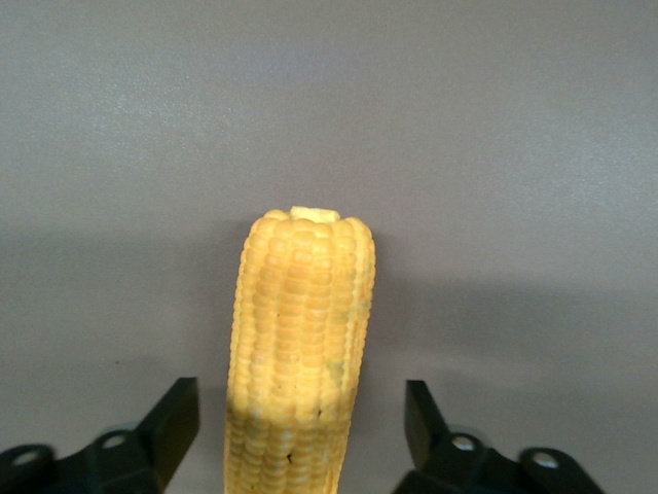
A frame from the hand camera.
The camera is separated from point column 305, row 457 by 13.8 centimetres.
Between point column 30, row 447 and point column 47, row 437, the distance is 2.9 centimetres.
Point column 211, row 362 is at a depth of 17.7 centimetres.
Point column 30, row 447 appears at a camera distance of 15.4 centimetres.
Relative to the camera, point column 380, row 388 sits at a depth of 17.9 centimetres.
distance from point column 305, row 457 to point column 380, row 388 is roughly 5.2 centimetres
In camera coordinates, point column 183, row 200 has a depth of 17.0 centimetres.
